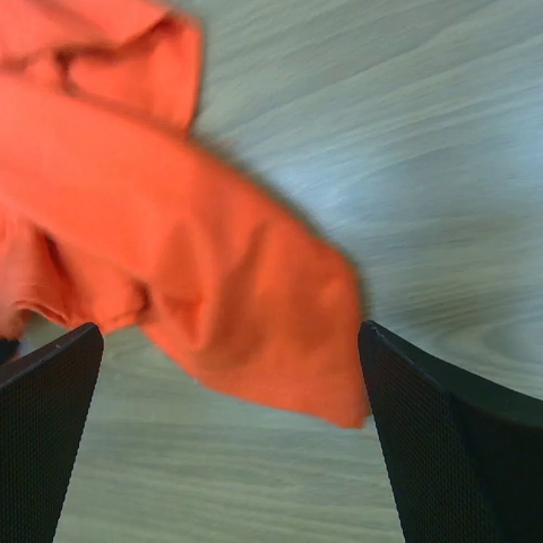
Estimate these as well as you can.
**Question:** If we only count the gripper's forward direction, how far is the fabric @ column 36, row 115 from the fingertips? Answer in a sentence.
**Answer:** Moving straight along its axis, the tool tip reaches the level of the fabric @ column 36, row 115 after 5.9 in.

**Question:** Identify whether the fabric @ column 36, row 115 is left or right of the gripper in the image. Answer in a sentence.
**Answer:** Relative to my fingers, the fabric @ column 36, row 115 is on my left.

